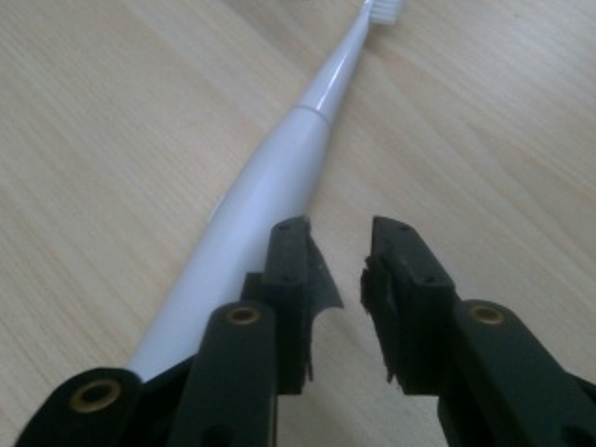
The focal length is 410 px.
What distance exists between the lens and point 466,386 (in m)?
0.06

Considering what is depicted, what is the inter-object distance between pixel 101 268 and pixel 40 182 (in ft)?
0.13

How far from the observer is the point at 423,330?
0.07 metres

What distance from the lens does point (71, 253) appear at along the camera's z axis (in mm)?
134

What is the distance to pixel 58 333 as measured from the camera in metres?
0.12

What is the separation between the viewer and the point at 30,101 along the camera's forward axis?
154 mm

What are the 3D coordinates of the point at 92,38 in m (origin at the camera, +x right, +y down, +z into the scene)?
(-0.084, -0.076, 0.166)

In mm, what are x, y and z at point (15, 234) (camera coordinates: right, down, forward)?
(-94, 4, 135)

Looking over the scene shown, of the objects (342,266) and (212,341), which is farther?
(342,266)

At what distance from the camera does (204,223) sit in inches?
5.55

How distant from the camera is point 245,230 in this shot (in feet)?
0.35

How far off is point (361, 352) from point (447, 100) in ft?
0.35

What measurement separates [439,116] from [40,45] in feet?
0.54

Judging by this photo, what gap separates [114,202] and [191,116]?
4.3 cm

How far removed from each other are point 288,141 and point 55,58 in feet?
0.34

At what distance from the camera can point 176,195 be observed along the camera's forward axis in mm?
144

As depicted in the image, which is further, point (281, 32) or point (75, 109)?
point (281, 32)

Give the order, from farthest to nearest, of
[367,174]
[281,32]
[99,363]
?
1. [281,32]
2. [367,174]
3. [99,363]

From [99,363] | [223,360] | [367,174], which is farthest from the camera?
[367,174]

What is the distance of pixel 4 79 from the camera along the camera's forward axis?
0.16 meters

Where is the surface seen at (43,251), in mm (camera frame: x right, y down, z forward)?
(-84, 9, 134)

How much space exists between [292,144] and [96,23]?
0.10 m

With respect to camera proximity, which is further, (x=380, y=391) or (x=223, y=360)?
(x=380, y=391)
